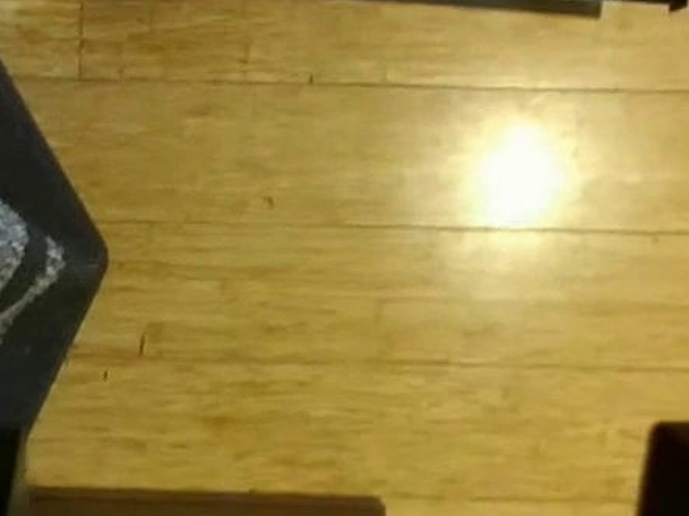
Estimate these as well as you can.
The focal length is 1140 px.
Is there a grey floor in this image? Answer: no
Point to a plank floor, then give the depth in mm. Answer: (361, 303), 1183 mm
